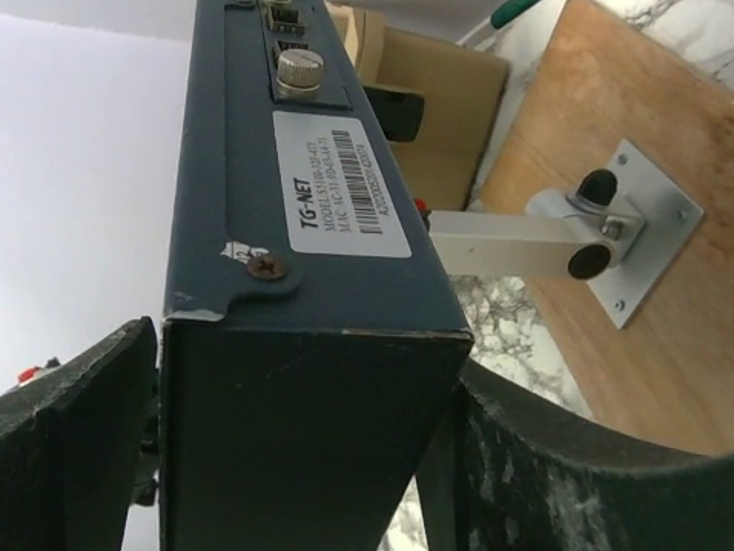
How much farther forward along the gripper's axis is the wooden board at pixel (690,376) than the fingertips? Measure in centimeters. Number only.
8.9
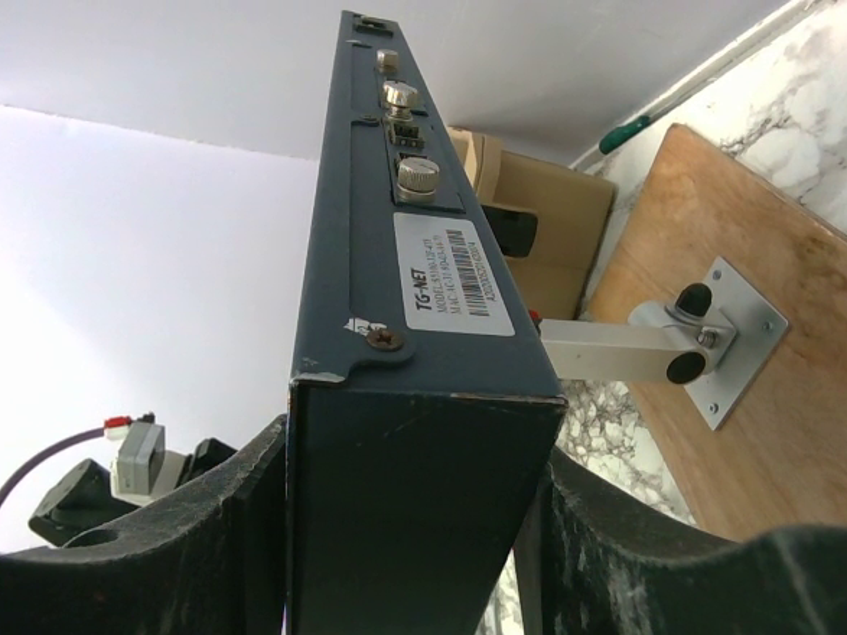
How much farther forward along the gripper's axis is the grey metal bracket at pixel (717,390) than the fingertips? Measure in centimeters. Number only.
17.0
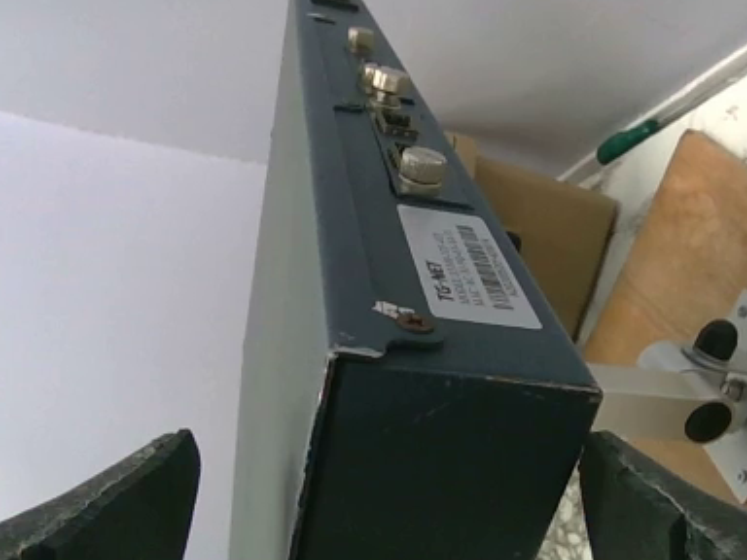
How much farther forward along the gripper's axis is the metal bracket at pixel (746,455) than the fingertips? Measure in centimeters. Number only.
16.5
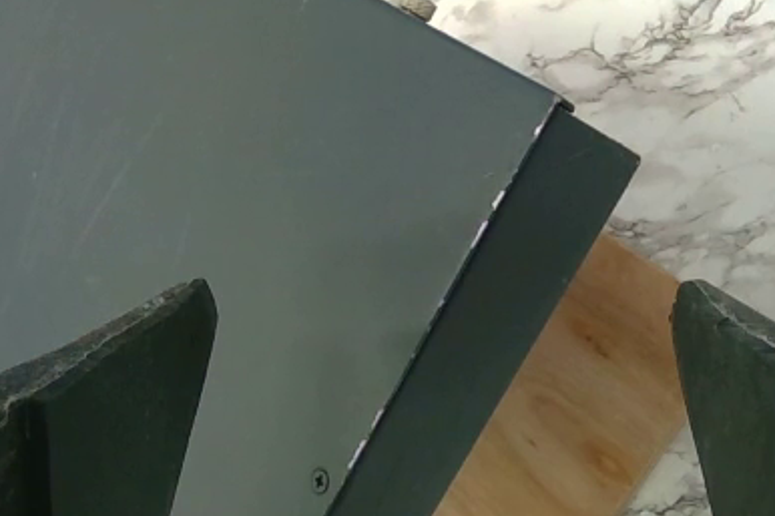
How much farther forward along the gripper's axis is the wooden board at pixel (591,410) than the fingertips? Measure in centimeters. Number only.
12.0
